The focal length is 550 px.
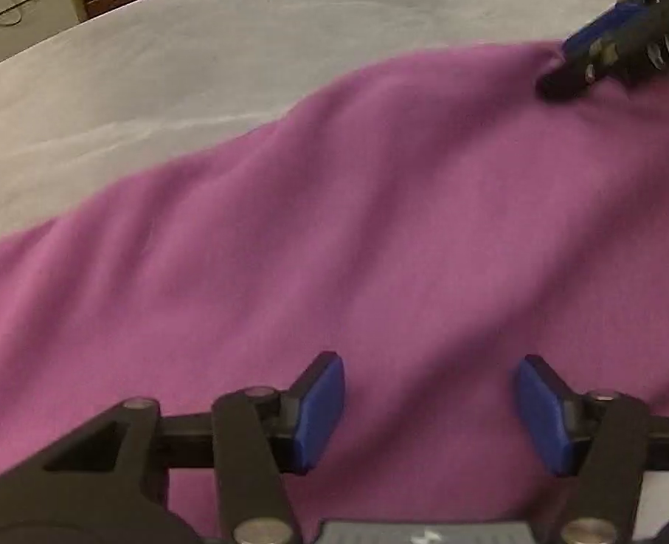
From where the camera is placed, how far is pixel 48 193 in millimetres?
285

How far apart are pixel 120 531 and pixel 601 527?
0.062 m

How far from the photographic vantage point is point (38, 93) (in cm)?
38.6

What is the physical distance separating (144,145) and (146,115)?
34 millimetres

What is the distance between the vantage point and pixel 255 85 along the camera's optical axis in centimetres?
32.0

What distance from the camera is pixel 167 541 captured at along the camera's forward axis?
0.062 m

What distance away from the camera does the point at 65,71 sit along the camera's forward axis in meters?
0.403

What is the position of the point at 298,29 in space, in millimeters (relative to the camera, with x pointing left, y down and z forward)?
(31, -172, 369)

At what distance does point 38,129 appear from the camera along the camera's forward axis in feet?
1.120

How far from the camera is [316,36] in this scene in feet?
1.169

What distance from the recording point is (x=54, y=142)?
325mm

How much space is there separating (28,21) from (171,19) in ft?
3.969

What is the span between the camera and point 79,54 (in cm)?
42.2

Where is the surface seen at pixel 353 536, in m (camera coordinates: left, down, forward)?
(-0.001, 0.033, 0.063)

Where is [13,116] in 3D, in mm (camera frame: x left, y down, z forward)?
(258, -115, 368)
